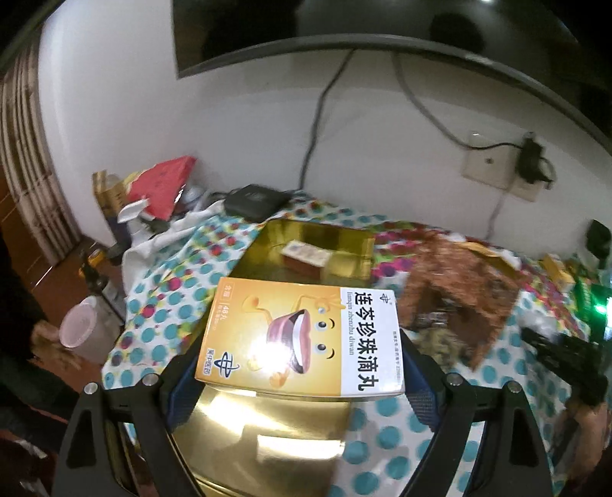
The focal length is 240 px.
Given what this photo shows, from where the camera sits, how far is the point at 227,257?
361 mm

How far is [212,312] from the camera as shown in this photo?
9.8 cm

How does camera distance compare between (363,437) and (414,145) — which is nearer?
(363,437)

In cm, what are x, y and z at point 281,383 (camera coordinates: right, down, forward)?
(-0.8, 4.6, 8.1)

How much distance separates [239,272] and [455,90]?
0.42m

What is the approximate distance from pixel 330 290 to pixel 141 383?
0.294 feet

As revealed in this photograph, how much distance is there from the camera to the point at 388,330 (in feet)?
0.31

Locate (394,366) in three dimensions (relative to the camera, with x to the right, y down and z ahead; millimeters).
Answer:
(38, 42, 84)

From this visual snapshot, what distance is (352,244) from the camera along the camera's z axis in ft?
1.07

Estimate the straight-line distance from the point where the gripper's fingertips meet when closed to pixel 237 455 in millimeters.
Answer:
155

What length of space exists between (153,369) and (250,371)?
0.22 metres

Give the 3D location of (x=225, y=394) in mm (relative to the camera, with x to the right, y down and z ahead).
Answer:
(-77, 132, 200)

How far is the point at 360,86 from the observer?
29.5 centimetres

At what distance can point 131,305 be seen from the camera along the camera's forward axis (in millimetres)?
305

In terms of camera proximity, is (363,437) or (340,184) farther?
(340,184)

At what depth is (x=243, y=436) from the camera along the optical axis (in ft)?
0.56

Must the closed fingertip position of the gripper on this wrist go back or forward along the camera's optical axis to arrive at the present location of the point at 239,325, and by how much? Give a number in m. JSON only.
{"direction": "back", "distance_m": 0.036}

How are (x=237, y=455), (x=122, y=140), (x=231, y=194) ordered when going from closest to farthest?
(x=237, y=455), (x=231, y=194), (x=122, y=140)

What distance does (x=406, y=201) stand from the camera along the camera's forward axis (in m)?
0.40

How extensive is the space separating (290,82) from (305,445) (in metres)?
0.51

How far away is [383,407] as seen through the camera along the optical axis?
18.5 cm

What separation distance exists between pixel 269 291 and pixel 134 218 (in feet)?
1.46

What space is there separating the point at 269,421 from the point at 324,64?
0.50 metres

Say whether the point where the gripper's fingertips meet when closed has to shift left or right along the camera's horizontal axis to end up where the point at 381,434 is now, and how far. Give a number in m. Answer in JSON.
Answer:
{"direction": "right", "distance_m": 0.074}

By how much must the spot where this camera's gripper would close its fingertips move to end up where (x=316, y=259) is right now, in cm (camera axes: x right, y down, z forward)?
(1.9, -3.9, 16.5)

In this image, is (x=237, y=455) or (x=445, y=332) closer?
(x=237, y=455)

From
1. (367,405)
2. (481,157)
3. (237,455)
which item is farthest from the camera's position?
(481,157)
